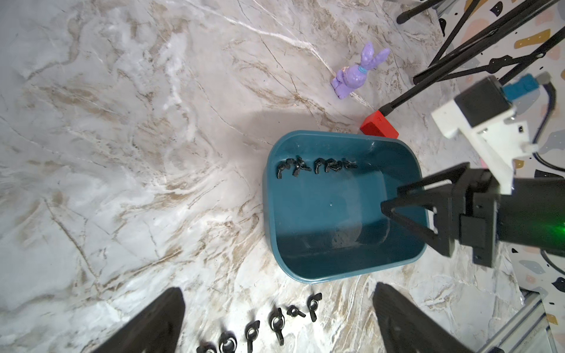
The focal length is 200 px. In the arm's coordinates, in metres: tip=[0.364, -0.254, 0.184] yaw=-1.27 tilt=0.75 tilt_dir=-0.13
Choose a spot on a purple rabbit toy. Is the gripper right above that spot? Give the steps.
Purple rabbit toy: pixel (354, 76)
Going straight down, the gripper lands at: (229, 253)
Gap right in the image ≈ 0.165 m
Gap up in the image ≈ 0.239 m
Image right, in the arm's axes = (cos(yaw), sin(yaw)) = (cos(-1.27), sin(-1.27)) = (0.296, -0.955)
Image up, in the arm's axes = (-sin(yaw), cos(yaw)) = (0.955, 0.296)
Move = gap right × image right + gap up × image up = 0.165 × (0.296, -0.955) + 0.239 × (0.955, 0.296) = (0.277, -0.087) m
New position = tip + move = (0.364, -0.254) + (0.277, -0.087) = (0.641, -0.341) m
Distance to move = √(0.277² + (-0.087)²) = 0.290 m
Lined up (within 0.02 m)? 0.290 ≥ 0.02, so no
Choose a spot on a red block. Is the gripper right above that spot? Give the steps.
Red block: pixel (379, 124)
Going straight down, the gripper lands at: (229, 253)
Gap right in the image ≈ 0.230 m
Gap up in the image ≈ 0.186 m
Image right, in the arm's axes = (cos(yaw), sin(yaw)) = (cos(-1.27), sin(-1.27)) = (0.296, -0.955)
Image up, in the arm's axes = (-sin(yaw), cos(yaw)) = (0.955, 0.296)
Move = gap right × image right + gap up × image up = 0.230 × (0.296, -0.955) + 0.186 × (0.955, 0.296) = (0.246, -0.165) m
New position = tip + move = (0.364, -0.254) + (0.246, -0.165) = (0.610, -0.419) m
Distance to move = √(0.246² + (-0.165)²) = 0.296 m
Lined up (within 0.02 m)? 0.296 ≥ 0.02, so no
